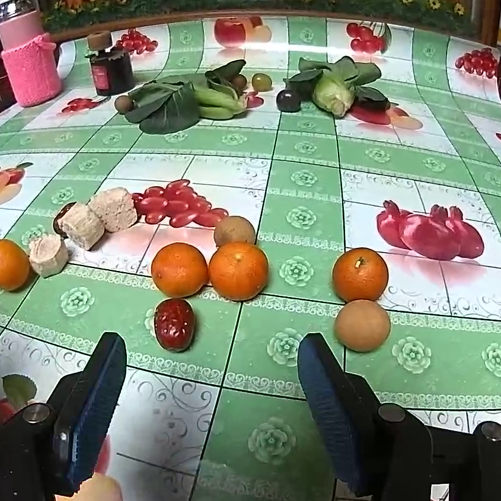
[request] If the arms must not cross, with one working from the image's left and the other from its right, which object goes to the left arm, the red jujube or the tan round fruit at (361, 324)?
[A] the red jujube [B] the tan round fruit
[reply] A
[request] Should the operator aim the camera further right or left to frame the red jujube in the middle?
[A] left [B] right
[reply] A
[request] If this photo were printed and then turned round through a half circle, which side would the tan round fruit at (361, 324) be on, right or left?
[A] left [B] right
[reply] A
